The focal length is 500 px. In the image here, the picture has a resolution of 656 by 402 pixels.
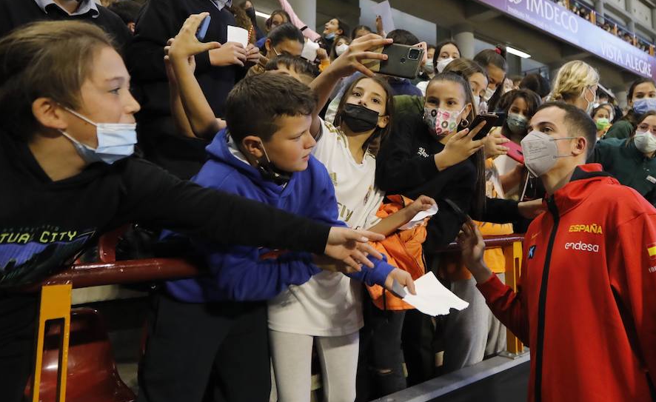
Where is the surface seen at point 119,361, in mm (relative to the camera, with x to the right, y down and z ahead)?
(-803, 628, 2016)

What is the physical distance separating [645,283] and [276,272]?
104 centimetres

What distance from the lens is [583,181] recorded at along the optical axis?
1.51 meters

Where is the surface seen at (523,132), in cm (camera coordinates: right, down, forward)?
(118, -41, 290)

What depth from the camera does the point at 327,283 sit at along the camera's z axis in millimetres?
1688

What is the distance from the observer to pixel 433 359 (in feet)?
7.38

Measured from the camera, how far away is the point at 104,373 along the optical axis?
1.59 meters

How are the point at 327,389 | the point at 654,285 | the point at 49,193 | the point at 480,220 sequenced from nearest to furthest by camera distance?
the point at 49,193 → the point at 654,285 → the point at 327,389 → the point at 480,220

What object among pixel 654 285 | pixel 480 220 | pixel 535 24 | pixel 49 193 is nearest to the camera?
pixel 49 193

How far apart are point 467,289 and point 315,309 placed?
0.86m

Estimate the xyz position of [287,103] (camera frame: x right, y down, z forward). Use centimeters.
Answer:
(-11, -28, 146)

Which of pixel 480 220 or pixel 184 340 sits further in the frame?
pixel 480 220

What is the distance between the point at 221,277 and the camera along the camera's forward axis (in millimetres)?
1382

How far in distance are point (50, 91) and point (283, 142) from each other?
0.59 meters

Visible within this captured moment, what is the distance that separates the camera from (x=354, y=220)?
6.35 feet

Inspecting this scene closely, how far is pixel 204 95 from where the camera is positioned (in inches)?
80.5

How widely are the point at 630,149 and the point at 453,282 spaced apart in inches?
75.0

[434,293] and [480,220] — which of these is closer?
[434,293]

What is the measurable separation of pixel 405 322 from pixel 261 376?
2.96 feet

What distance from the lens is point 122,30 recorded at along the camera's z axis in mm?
2166

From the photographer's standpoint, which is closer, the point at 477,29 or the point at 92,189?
the point at 92,189

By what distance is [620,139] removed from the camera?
3.34 meters

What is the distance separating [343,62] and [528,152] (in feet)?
2.37
